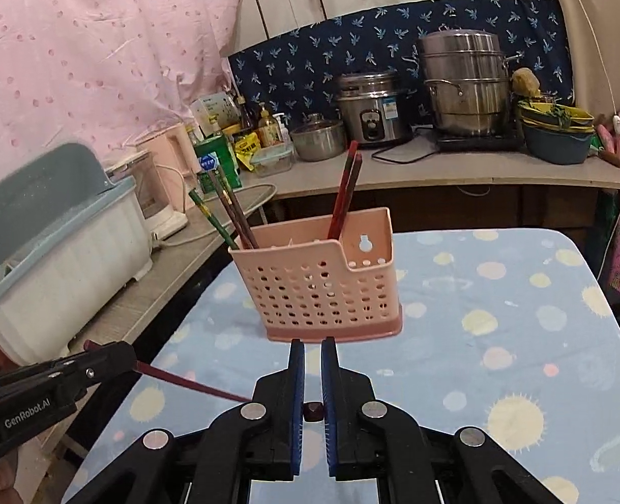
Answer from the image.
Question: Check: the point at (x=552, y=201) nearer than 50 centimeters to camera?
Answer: No

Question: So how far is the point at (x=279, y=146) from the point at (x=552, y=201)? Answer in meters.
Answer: Best guess: 0.904 meters.

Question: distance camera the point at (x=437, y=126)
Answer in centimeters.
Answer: Close to 88.0 centimeters.

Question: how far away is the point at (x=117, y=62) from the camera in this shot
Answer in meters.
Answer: Close to 0.705 meters.

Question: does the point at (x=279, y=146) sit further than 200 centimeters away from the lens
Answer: No

